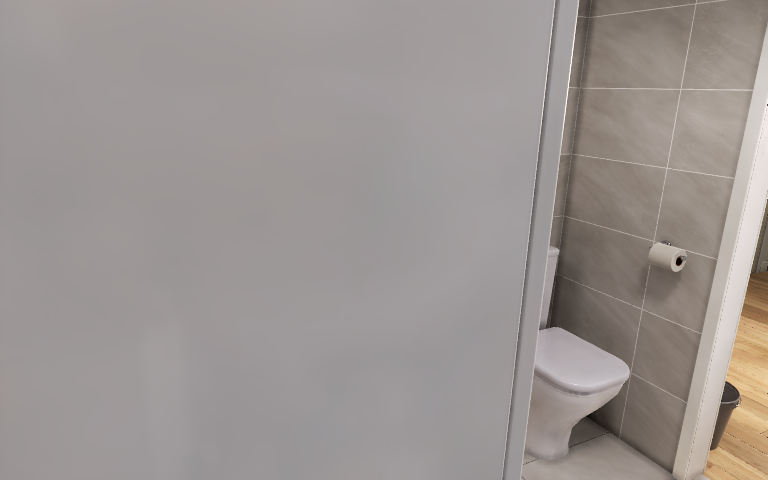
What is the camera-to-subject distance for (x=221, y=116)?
21.8 cm

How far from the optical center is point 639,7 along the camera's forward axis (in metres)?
2.124

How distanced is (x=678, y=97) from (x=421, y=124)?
6.974 feet

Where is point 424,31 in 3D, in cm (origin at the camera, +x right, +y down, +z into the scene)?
(1.9, -9.8, 25.1)

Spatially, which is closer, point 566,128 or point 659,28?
point 659,28

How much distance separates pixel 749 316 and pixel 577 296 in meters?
2.193

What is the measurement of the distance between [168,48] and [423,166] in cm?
12.7

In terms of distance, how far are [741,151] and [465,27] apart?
1975 mm

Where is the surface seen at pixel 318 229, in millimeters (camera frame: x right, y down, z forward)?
(-31, -5, 251)

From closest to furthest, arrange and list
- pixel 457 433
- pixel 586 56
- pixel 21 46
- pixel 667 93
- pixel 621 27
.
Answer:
1. pixel 21 46
2. pixel 457 433
3. pixel 667 93
4. pixel 621 27
5. pixel 586 56

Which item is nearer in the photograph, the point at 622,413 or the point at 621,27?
the point at 621,27

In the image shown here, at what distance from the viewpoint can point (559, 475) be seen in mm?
2165

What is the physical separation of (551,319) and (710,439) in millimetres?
834

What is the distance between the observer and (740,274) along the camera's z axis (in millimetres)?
1945

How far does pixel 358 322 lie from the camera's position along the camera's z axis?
27.5cm

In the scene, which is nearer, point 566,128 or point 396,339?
point 396,339

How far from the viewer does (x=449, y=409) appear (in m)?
0.322

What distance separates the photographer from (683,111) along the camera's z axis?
2.006m

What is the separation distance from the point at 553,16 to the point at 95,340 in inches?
10.68

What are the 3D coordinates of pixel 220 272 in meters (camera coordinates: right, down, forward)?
(-0.072, 0.014, 0.234)

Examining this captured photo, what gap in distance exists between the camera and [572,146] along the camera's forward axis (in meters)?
2.492

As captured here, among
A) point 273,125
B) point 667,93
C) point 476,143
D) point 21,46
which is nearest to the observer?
point 21,46

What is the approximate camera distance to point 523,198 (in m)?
0.307
